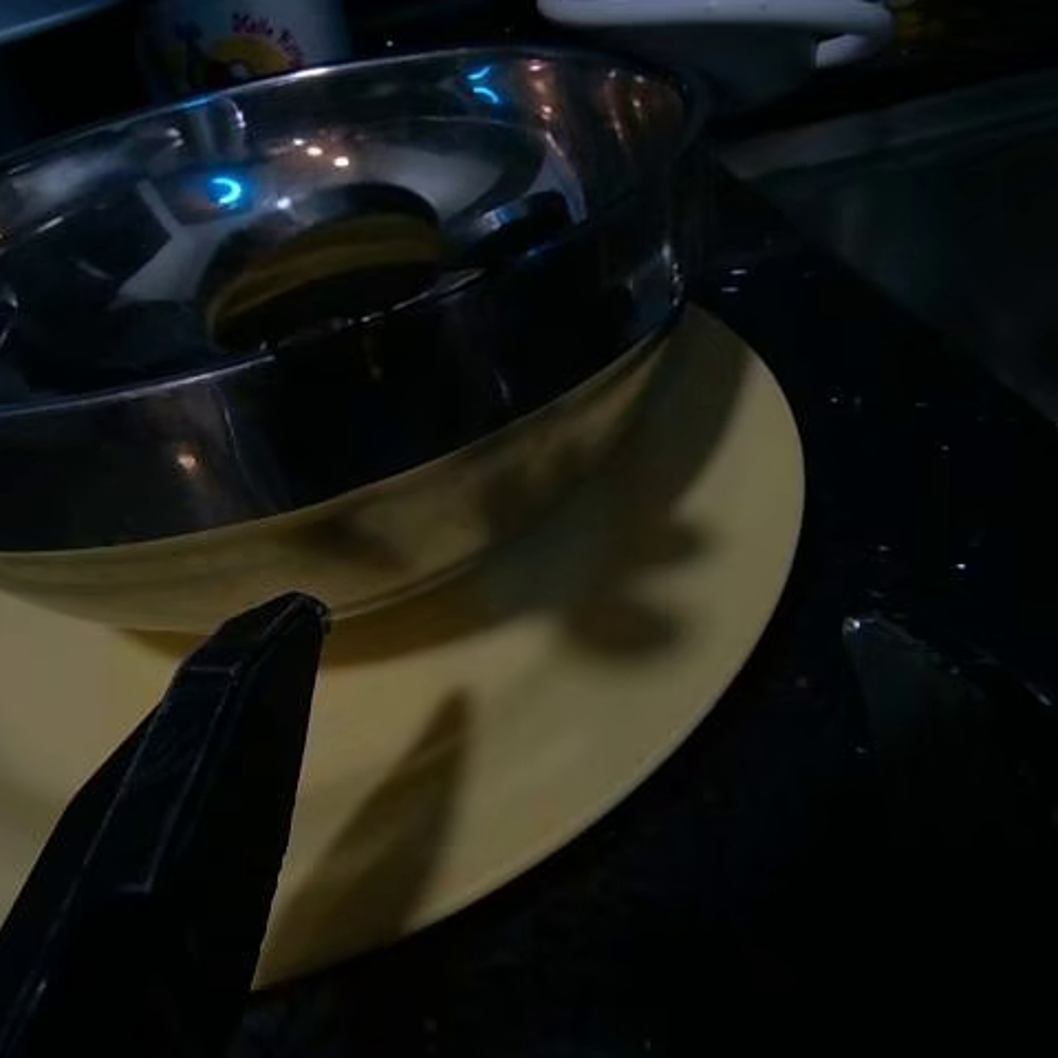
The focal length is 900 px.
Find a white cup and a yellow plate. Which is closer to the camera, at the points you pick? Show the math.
White cup: at (208, 45), depth: about 37.7 cm
Yellow plate: at (492, 710), depth: about 14.3 cm
Depths: 14.3 < 37.7
Answer: yellow plate
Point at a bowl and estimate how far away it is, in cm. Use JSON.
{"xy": [144, 439], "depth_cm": 10.8}
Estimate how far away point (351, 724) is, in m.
0.15
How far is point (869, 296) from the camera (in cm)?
25.6
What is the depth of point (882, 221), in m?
0.44
